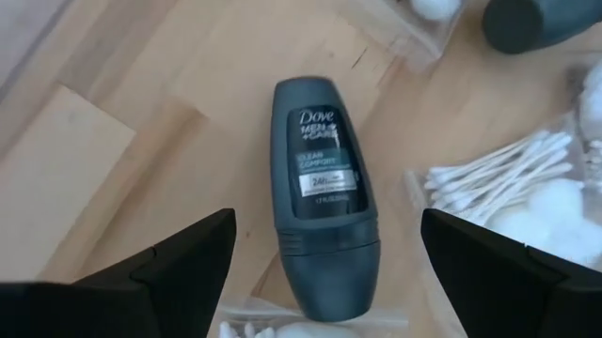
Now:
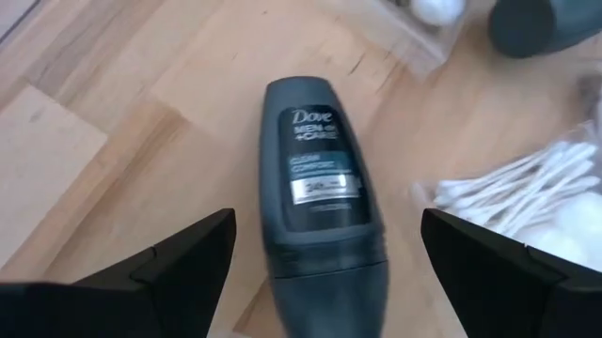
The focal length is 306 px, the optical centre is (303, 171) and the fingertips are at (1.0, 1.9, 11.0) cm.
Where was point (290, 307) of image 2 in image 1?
[298, 279]
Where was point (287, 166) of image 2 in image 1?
[295, 162]
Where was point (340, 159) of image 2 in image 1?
[340, 155]
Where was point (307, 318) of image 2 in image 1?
[312, 288]
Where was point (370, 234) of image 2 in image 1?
[365, 220]
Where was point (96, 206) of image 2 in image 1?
[129, 195]
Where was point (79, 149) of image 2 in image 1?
[110, 145]
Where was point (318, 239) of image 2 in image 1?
[321, 225]
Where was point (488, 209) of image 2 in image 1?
[471, 193]
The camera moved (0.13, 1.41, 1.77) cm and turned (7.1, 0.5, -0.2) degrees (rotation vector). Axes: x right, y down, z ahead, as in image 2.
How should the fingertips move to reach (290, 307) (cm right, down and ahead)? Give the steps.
In image 1: (298, 279)
Lens distortion: small
Corrected for the turn = (298, 279) rotated by (-7.1, -0.5, 0.2) degrees = (295, 324)
Parallax in y = 324 - 307 = 17 px
Pixels from centre = 324 - 171 = 153 px
Depth = (focal length · move down - pixels from centre · move ahead) / parallax = (306 · 1.41 - 153 · 1.77) / 17 = (431.46 - 270.81) / 17 = 160.65 / 17 = 9.5 cm
Right of the camera = (x - centre x) · depth / focal length = (290 - 303) · 9.5 / 306 = -0.4 cm
Down from the camera = (y - centre y) · depth / focal length = (307 - 171) · 9.5 / 306 = 4.2 cm
From the fingertips = (right, down, depth) - fingertips = (-0.4, 4.2, 9.5) - (1.0, 1.9, 11.0) = (-1.4, 2.3, -1.5) cm
Between the fingers? maybe
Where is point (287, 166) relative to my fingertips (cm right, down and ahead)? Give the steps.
In image 1: (295, 162)
Lens distortion: small
Corrected for the turn = (295, 162) rotated by (-7.1, -0.5, 0.2) degrees = (292, 200)
Parallax in y = 200 - 166 = 34 px
Pixels from centre = 200 - 171 = 29 px
Depth = (focal length · move down - pixels from centre · move ahead) / parallax = (306 · 1.41 - 29 · 1.77) / 34 = (431.46 - 51.33) / 34 = 380.13 / 34 = 11.2 cm
Right of the camera = (x - centre x) · depth / focal length = (287 - 303) · 11.2 / 306 = -0.6 cm
Down from the camera = (y - centre y) · depth / focal length = (166 - 171) · 11.2 / 306 = -0.2 cm
From the fingertips = (right, down, depth) - fingertips = (-0.6, -0.2, 11.2) - (1.0, 1.9, 11.0) = (-1.6, -2.1, 0.2) cm
Between the fingers? no
